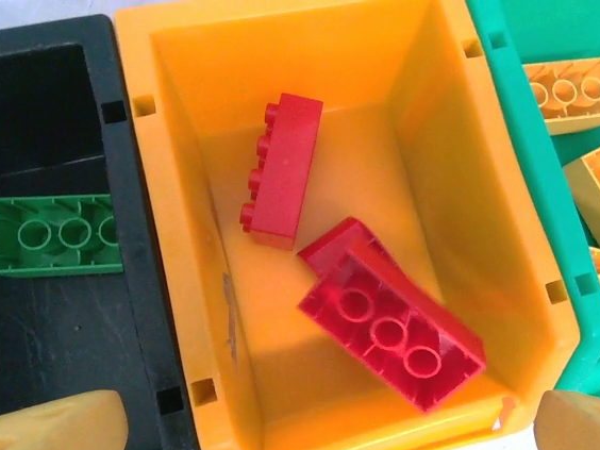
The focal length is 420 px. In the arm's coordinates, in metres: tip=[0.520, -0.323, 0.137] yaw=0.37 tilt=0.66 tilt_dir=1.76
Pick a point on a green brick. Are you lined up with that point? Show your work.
Green brick: pixel (46, 236)
Where the gripper would land if lowered straight down: (298, 375)
Error right in the image ≈ -0.111 m
Error up in the image ≈ 0.061 m
Image right, in the arm's axes = (cos(yaw), sin(yaw)) = (cos(0.37), sin(0.37)) = (0.932, 0.362)
Image up, in the arm's axes = (-sin(yaw), cos(yaw)) = (-0.362, 0.932)
Move = error right × image right + error up × image up = -0.111 × (0.932, 0.362) + 0.061 × (-0.362, 0.932) = (-0.126, 0.017) m
New position = tip + move = (0.520, -0.323) + (-0.126, 0.017) = (0.394, -0.306) m
Length of the move = √((-0.126)² + 0.017²) = 0.127 m
Lined up (within 0.02 m)? 0.127 ≥ 0.02, so no
